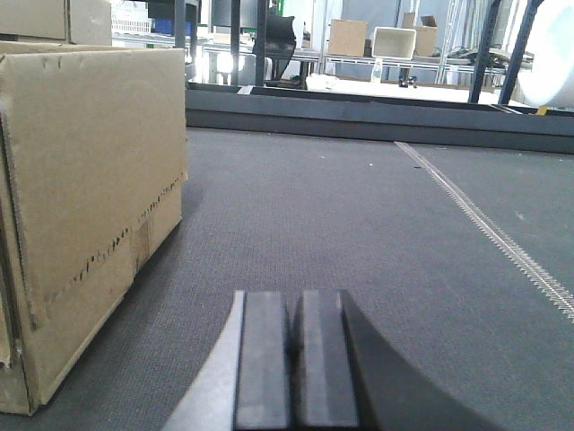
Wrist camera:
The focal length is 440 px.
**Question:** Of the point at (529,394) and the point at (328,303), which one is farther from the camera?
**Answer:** point at (529,394)

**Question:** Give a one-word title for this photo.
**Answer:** Workspace

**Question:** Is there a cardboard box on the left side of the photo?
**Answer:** Yes, a cardboard box stands on the left side.

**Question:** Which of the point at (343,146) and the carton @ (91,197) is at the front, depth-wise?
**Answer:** carton @ (91,197)

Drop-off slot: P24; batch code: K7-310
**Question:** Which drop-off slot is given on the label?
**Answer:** The drop-off slot is P24.

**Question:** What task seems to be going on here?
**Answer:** The gripper seems to be working at a dark surface, perhaps to handle a box, but the exact task isn't clear.

